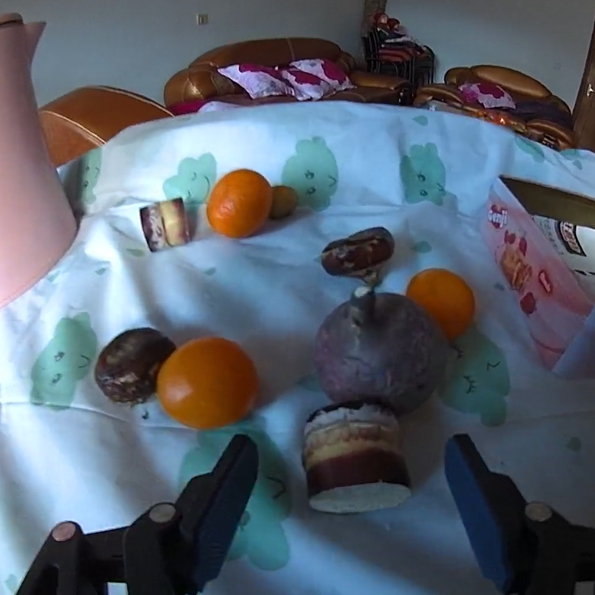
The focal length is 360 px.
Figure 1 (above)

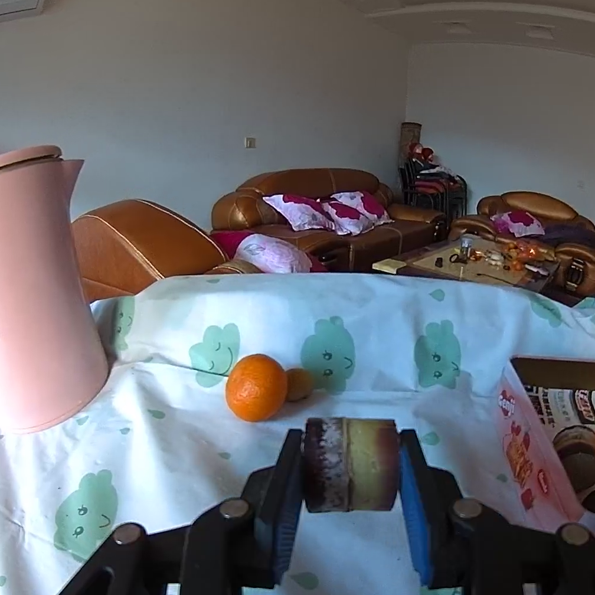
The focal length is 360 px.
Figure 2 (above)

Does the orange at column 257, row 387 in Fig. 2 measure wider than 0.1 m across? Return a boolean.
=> False
